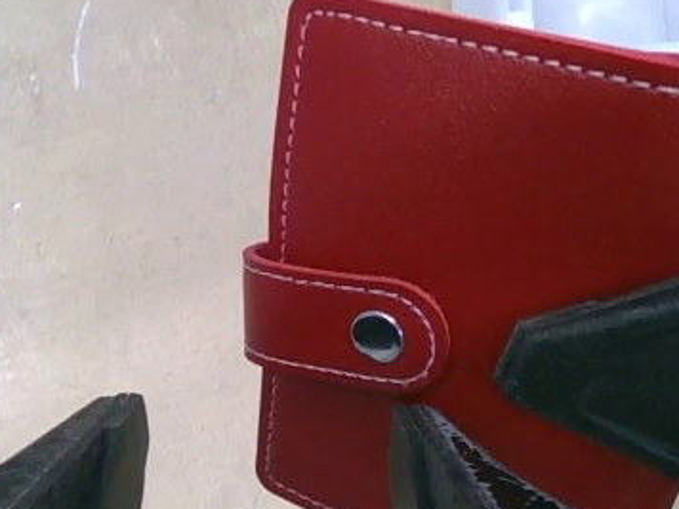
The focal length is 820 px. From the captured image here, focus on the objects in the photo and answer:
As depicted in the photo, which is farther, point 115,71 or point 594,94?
point 115,71

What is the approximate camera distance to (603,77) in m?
0.112

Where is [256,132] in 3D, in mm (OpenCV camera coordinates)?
(-35, -50, 340)

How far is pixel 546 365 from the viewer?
0.126m

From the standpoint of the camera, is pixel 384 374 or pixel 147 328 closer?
pixel 384 374

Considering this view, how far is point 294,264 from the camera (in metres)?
0.141

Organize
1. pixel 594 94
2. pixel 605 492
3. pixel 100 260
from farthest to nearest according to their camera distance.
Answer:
pixel 100 260
pixel 605 492
pixel 594 94

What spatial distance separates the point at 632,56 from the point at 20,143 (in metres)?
0.269

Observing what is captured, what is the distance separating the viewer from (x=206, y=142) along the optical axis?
1.101 ft

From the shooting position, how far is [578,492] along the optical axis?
0.449ft

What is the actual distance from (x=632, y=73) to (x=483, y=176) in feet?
0.082

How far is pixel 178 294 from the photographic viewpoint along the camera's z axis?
1.078ft

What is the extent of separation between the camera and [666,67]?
4.30 inches

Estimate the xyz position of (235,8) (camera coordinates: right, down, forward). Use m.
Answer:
(-0.044, -0.102, 0.342)

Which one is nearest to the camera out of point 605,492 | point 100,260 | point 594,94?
point 594,94

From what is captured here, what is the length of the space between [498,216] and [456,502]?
0.046 m

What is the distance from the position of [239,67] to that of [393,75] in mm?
228

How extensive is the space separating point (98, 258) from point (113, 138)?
0.049 meters

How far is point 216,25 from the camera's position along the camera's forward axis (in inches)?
13.40

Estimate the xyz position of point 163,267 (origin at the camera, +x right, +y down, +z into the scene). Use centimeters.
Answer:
(-7.1, 0.5, 32.8)

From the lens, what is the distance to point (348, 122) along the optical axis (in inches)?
5.08

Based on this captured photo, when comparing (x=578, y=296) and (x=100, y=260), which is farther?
(x=100, y=260)
